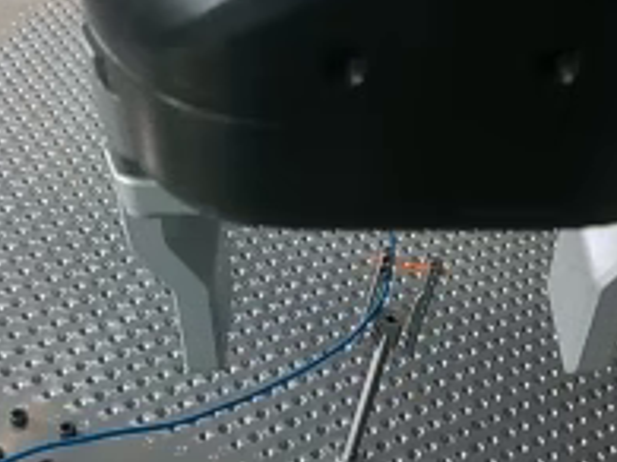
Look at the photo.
### Which is farther from the spot the photo was taken from, the surface at (454, 318) or the surface at (340, 444)?
the surface at (454, 318)

### what depth is the surface at (548, 352) at
Give it in m.
0.699 meters

### From this vantage point, how far off is the surface at (197, 384), in m?
0.617 meters

### the depth at the surface at (529, 333), in m?
0.713 meters

### depth of the surface at (355, 254)
Give it in m.
0.752 meters

### The surface at (42, 159) — depth, in m?
0.781 meters

### How much distance lies between the surface at (197, 384) and the surface at (548, 352), point to point, in m?
0.262 meters

### How far are the surface at (454, 318) and the surface at (42, 159) from each other, in m?
0.350 meters

